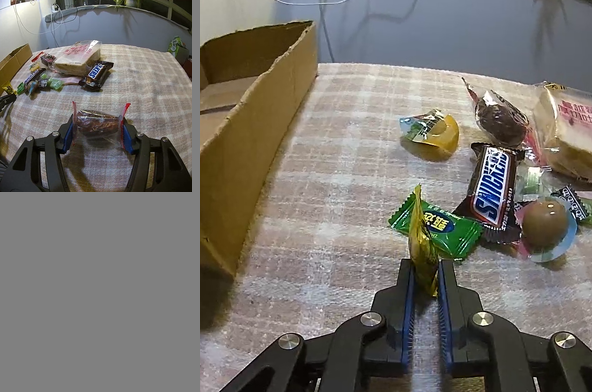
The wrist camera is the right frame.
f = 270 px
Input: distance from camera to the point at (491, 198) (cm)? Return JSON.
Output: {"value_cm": 14.0}
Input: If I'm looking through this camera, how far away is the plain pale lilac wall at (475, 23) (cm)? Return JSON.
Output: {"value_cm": 57.8}
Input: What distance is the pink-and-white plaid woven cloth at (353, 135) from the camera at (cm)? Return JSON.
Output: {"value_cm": 20.0}
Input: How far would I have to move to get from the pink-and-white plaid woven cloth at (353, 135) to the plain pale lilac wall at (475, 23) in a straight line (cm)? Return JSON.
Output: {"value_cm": 60.6}
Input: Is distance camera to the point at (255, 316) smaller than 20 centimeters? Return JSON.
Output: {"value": true}
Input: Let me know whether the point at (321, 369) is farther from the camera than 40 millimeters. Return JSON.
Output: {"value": true}
